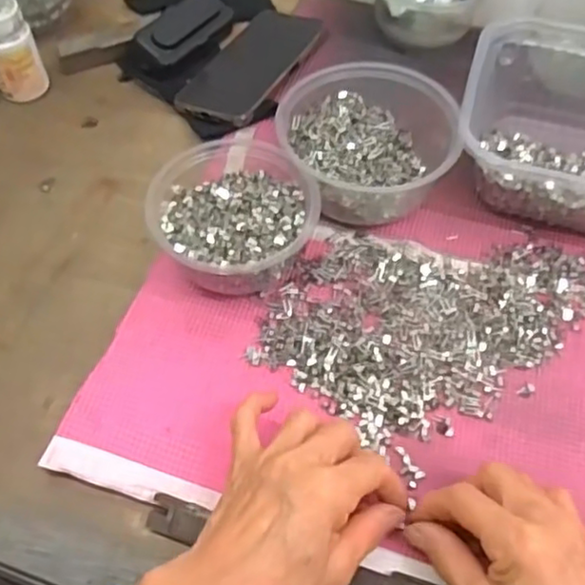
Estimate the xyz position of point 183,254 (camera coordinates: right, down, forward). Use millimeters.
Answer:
(-71, -25, 425)

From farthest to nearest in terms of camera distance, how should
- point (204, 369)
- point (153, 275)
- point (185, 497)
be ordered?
1. point (153, 275)
2. point (204, 369)
3. point (185, 497)

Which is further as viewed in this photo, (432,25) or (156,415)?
(432,25)

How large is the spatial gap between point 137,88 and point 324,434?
0.395m

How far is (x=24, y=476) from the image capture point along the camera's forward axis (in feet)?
1.351

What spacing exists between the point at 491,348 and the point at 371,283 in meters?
0.094

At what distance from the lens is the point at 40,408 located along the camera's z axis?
43.6 centimetres

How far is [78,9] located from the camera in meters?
0.667

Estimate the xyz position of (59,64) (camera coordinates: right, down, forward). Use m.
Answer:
(-0.220, -0.216, 0.614)

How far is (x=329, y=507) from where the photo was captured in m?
0.318

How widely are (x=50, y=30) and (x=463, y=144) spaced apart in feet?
1.406

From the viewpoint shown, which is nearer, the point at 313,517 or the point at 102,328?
the point at 313,517

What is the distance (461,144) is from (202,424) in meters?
0.264

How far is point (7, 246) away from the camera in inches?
19.71

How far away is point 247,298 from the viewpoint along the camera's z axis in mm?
467

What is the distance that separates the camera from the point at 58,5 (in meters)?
0.638

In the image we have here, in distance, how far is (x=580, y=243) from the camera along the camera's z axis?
0.498 metres

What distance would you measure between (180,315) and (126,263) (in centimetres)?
6.8

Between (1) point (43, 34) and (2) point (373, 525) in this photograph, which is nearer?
(2) point (373, 525)

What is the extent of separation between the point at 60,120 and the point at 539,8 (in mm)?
438

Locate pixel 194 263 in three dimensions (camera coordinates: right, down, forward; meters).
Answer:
(-0.063, -0.018, 0.422)

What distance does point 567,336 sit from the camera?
0.451 meters

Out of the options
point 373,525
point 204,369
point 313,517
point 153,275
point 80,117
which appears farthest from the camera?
point 80,117
